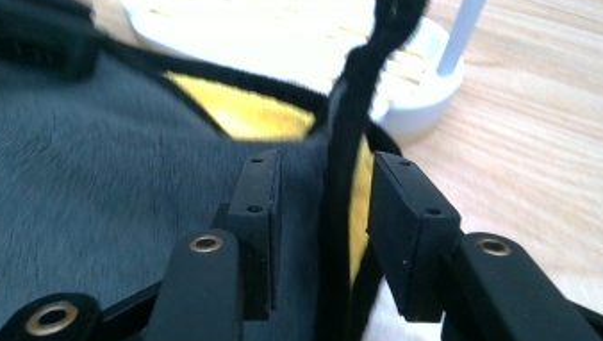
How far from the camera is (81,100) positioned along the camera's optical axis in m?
0.16

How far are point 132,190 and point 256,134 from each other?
5.4cm

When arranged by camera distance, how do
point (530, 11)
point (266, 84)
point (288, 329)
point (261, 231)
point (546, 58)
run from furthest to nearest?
point (530, 11), point (546, 58), point (266, 84), point (288, 329), point (261, 231)

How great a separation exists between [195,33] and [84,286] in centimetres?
12.6

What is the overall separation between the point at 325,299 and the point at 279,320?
0.052ft

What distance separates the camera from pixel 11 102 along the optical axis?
156mm

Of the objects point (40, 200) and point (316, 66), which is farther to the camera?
point (316, 66)

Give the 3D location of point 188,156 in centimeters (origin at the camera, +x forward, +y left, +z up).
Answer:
(14.8, 4.3, 0.5)

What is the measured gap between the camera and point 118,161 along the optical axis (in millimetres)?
142

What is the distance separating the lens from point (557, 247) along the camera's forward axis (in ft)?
0.48

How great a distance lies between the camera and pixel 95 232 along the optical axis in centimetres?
12.6

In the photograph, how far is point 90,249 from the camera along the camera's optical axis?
0.12m

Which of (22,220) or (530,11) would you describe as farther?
(530,11)

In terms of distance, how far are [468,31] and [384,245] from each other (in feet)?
0.31

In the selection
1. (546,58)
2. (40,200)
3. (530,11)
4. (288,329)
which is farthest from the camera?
(530,11)

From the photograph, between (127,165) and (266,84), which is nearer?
(127,165)

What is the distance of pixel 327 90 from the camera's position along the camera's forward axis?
16.9cm

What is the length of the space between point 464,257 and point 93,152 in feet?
0.43

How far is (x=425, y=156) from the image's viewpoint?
166 mm

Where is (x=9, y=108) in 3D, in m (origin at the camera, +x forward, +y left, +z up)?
(0.154, 0.118, 0.025)

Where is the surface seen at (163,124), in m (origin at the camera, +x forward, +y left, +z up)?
(0.162, 0.058, 0.020)

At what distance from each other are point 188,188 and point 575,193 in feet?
0.51

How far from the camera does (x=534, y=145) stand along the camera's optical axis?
0.17 metres
